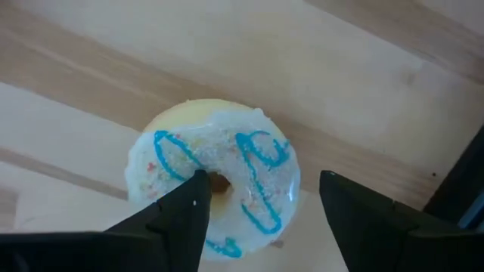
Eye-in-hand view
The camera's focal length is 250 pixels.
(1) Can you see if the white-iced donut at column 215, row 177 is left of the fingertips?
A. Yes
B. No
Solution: A
